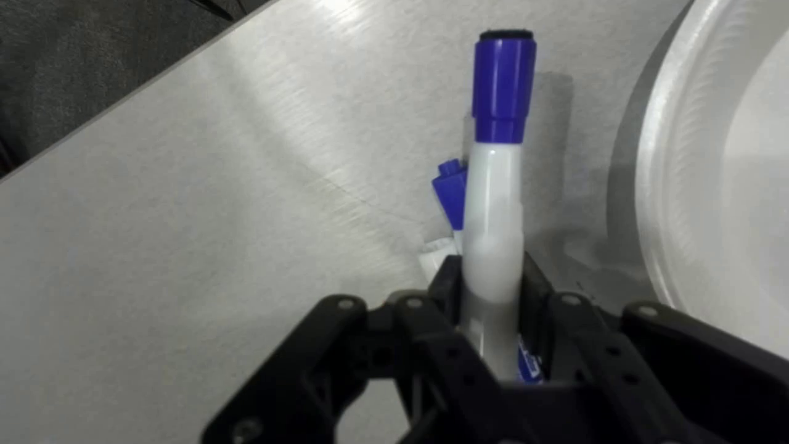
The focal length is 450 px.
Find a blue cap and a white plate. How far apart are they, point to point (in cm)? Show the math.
Blue cap: pixel (505, 50), depth ≈ 13.3 cm
White plate: pixel (713, 148), depth ≈ 17.3 cm
Difference across the image ≈ 9.2 cm
Depth difference = 17.3 - 13.3 = 4.0 cm
Straight-line distance = √(difference across the image² + depth difference²) = √(9.2² + 4.0²) = 10.0 cm
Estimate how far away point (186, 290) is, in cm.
24.7
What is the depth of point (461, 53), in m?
0.186
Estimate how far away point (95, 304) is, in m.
0.264
